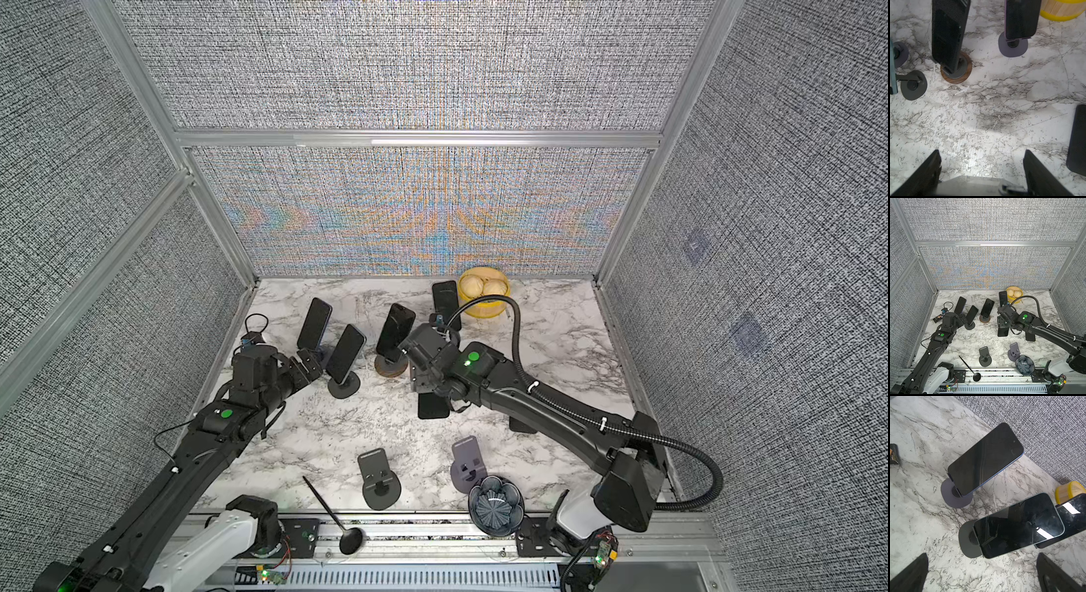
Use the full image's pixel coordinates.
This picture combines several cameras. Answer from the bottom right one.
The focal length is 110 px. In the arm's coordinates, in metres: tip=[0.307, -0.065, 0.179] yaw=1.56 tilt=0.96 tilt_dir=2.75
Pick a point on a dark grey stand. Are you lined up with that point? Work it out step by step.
Dark grey stand: at (966, 538)
Where the gripper would land if it went straight down: (943, 550)
Gap right in the picture ≈ 0.048 m
Gap up in the picture ≈ 0.023 m
Picture right, in the arm's axes = (cos(yaw), sin(yaw)) = (cos(1.56), sin(1.56)) = (0.011, 1.000)
Picture up, in the arm's axes = (-sin(yaw), cos(yaw)) = (-1.000, 0.011)
Move = gap right · picture right + gap up · picture up = 0.048 · (0.011, 1.000) + 0.023 · (-1.000, 0.011) = (-0.022, 0.048) m
Goal = tip + move = (0.307, -0.065) + (-0.022, 0.048) = (0.285, -0.017) m
Length of the move = √((-0.022)² + 0.048²) = 0.053 m
Lined up (within 0.02 m)? 0.053 ≥ 0.02, so no
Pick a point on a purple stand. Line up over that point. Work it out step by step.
Purple stand: at (954, 498)
Where the gripper would land if it went straight down: (943, 550)
Gap right in the picture ≈ 0.012 m
Gap up in the picture ≈ 0.112 m
Picture right, in the arm's axes = (cos(yaw), sin(yaw)) = (cos(1.56), sin(1.56)) = (0.011, 1.000)
Picture up, in the arm's axes = (-sin(yaw), cos(yaw)) = (-1.000, 0.011)
Move = gap right · picture right + gap up · picture up = 0.012 · (0.011, 1.000) + 0.112 · (-1.000, 0.011) = (-0.112, 0.013) m
Goal = tip + move = (0.307, -0.065) + (-0.112, 0.013) = (0.195, -0.052) m
Length of the move = √((-0.112)² + 0.013²) = 0.113 m
Lined up already (within 0.02 m)? 0.113 ≥ 0.02, so no
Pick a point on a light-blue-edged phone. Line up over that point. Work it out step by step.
Light-blue-edged phone: at (1019, 525)
Where the gripper would land if it went straight down: (943, 550)
Gap right in the picture ≈ 0.099 m
Gap up in the picture ≈ 0.038 m
Picture right, in the arm's axes = (cos(yaw), sin(yaw)) = (cos(1.56), sin(1.56)) = (0.011, 1.000)
Picture up, in the arm's axes = (-sin(yaw), cos(yaw)) = (-1.000, 0.011)
Move = gap right · picture right + gap up · picture up = 0.099 · (0.011, 1.000) + 0.038 · (-1.000, 0.011) = (-0.037, 0.099) m
Goal = tip + move = (0.307, -0.065) + (-0.037, 0.099) = (0.270, 0.034) m
Length of the move = √((-0.037)² + 0.099²) = 0.106 m
Lined up already (within 0.02 m)? 0.106 ≥ 0.02, so no
